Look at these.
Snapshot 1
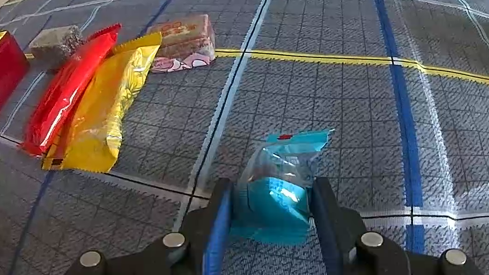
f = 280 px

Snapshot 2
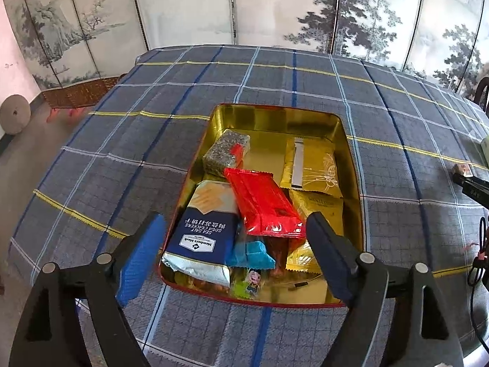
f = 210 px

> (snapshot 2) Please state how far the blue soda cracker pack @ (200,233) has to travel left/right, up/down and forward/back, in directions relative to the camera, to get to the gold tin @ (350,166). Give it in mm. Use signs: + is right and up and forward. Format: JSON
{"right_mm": 162, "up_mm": 59, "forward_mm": 39}
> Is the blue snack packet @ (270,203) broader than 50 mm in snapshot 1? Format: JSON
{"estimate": false}
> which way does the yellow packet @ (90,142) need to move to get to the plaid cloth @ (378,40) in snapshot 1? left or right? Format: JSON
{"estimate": "right"}
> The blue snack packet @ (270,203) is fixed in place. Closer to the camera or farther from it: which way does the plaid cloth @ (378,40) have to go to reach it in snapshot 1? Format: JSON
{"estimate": "closer"}
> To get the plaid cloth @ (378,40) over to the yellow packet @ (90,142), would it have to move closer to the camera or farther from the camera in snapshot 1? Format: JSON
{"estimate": "closer"}
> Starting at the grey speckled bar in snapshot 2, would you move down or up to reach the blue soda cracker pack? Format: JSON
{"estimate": "down"}
